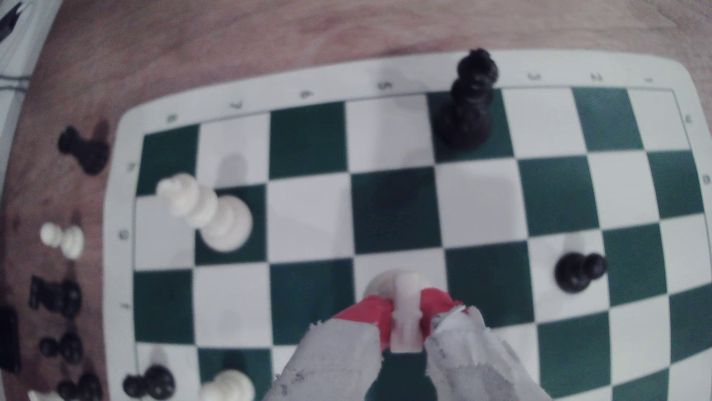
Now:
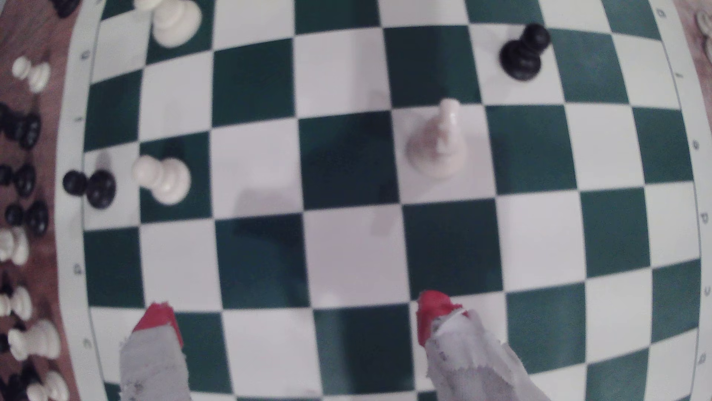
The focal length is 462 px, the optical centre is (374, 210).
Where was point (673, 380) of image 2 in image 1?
out of view
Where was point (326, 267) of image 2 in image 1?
out of view
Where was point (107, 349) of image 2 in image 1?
out of view
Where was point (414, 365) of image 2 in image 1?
out of view
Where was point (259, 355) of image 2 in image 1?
out of view
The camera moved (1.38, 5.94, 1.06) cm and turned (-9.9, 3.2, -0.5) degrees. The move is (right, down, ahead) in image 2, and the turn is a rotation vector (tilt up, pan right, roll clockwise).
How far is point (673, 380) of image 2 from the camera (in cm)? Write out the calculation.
Match in image 1: out of view, so can't triangulate
Estimated depth ≈ 16.1 cm
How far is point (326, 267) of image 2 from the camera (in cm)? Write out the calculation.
Match in image 1: out of view, so can't triangulate
Estimated depth ≈ 16.9 cm
